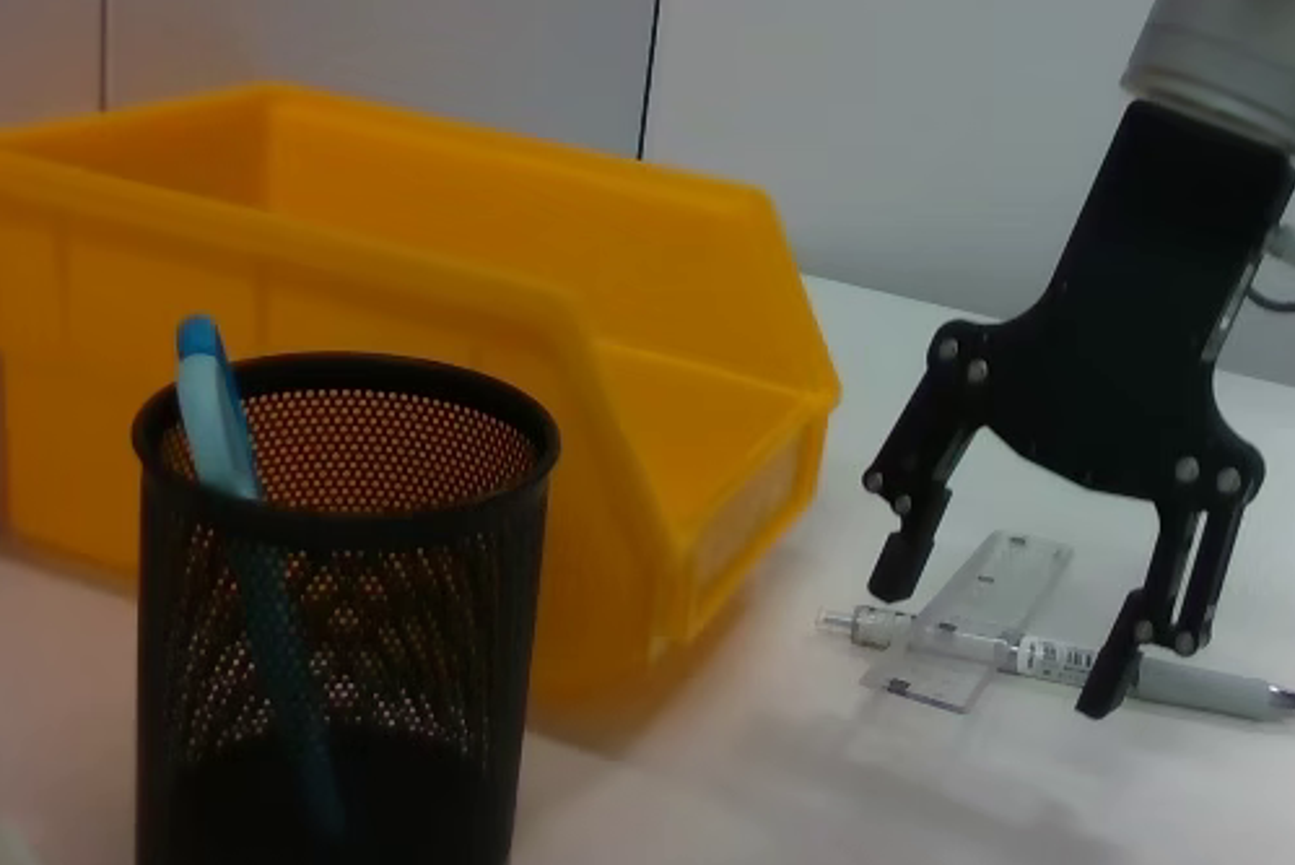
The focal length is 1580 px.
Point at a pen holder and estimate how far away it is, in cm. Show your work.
Position in the image: (338, 671)
Edge pixels: (138, 620), (533, 620)
Size in the image = 533 - 138 = 395 px
Actual size ≈ 7.6 cm
Distance from the camera = focal length · actual size / size in the image = 1580 · 7.6 / 395 = 30.4 cm
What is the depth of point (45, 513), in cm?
45.8
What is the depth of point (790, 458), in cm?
48.1
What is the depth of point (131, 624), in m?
0.43
